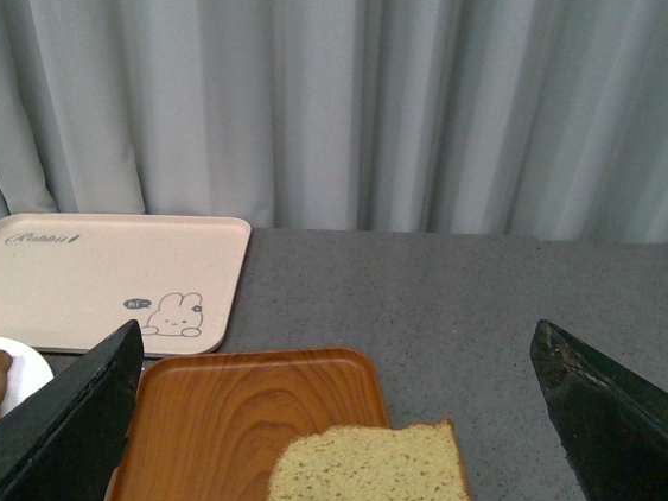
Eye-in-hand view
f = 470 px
What's the sideways correction so the jaws line up with the plate located at column 31, row 373? About 9.3 in left, I think.
How much further along its pointing direction must the tool tip go to reach the level of the plate located at column 31, row 373? That'd be 8.5 in.
Looking at the wrist feed, should the fingers be moved up or down to point at the plate located at column 31, row 373? That's a move down.
